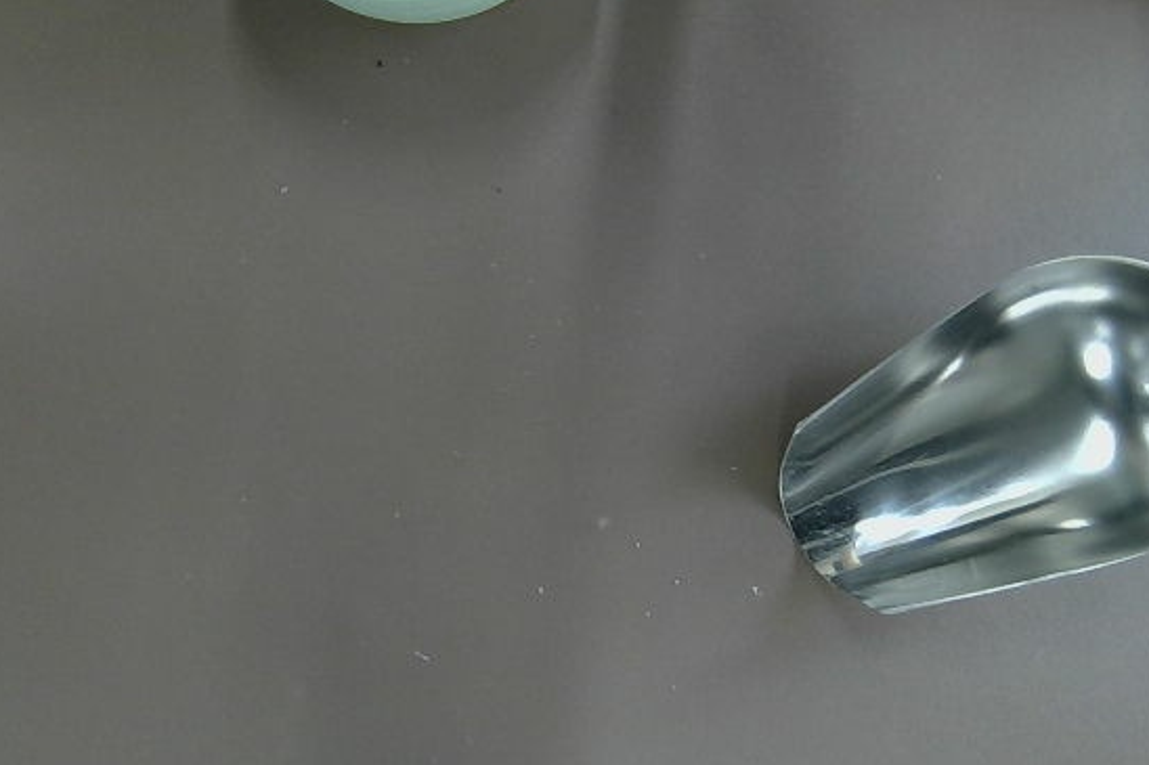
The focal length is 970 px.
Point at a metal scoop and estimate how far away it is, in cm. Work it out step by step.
Pixel: (1026, 439)
Edge pixels: (1011, 278), (1078, 572)
Apparent span = √((1078 − 1011)² + (572 − 278)²) = 302 px
Physical span ≈ 10.0 cm
Depth = focal length × physical span ÷ apparent span = 970 × 10.0 ÷ 302 = 32.1 cm
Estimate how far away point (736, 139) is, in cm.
35.6
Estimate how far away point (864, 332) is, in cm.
35.0
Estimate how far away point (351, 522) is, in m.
0.343
